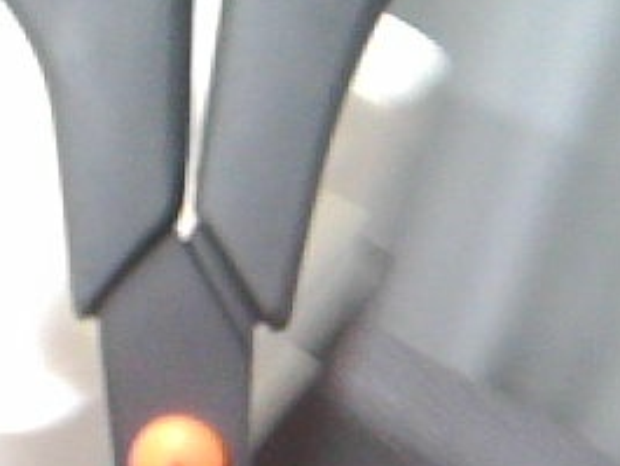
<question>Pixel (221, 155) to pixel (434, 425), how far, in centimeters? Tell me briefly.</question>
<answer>A string stretched from pixel (221, 155) to pixel (434, 425) would measure 63.0cm.</answer>
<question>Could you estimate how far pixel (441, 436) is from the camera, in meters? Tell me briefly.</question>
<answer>Along the camera's viewing axis, pixel (441, 436) is 0.698m out.</answer>
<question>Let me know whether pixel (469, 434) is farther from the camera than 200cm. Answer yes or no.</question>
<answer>no</answer>
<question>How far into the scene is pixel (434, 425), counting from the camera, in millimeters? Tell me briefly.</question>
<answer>Pixel (434, 425) sits 703mm from the camera.</answer>
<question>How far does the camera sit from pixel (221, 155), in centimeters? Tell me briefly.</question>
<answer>Seen from the camera, pixel (221, 155) lies at a depth of 9.0cm.</answer>
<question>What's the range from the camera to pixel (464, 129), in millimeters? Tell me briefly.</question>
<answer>From the viewpoint of this photo, pixel (464, 129) is 645mm away.</answer>
